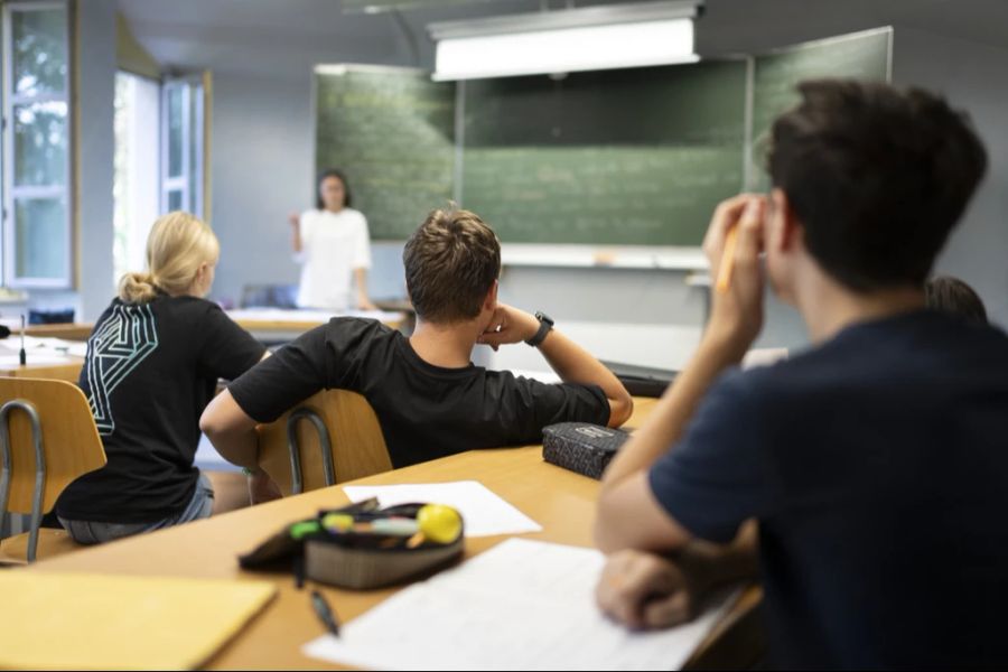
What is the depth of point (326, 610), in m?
0.89
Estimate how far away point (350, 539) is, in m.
1.00
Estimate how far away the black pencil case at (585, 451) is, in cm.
157.7
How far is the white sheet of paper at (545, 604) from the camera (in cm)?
86.6
